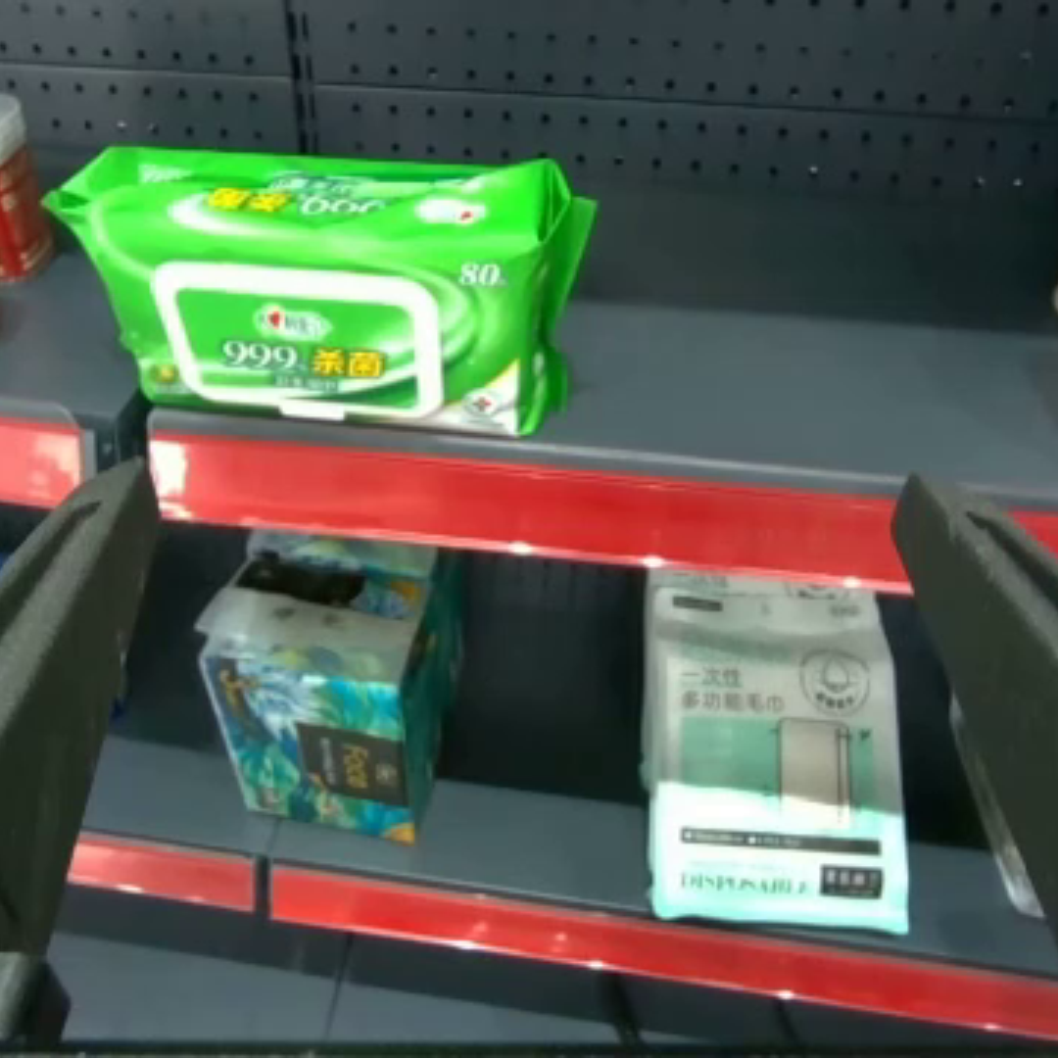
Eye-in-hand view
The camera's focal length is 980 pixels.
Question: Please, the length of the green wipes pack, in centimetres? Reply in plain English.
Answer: Measured along its longest side, the green wipes pack is about 18.3 cm.

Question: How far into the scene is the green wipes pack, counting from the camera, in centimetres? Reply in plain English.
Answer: From the viewpoint of this photo, the green wipes pack is 36.0 cm away.

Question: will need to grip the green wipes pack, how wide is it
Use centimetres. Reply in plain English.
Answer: From the image, the width of the green wipes pack is estimated at 10.4 cm.

